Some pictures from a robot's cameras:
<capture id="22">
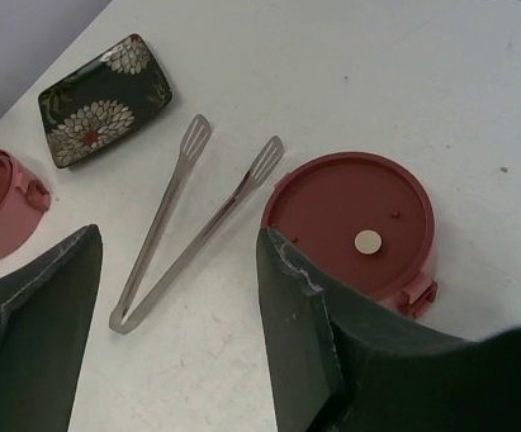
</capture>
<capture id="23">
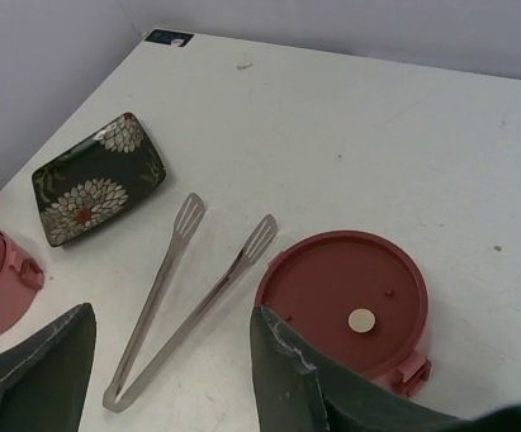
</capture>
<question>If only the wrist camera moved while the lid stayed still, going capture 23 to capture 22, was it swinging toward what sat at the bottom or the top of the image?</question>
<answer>the bottom</answer>
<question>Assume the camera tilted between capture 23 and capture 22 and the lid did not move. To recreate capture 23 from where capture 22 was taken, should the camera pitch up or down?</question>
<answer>up</answer>
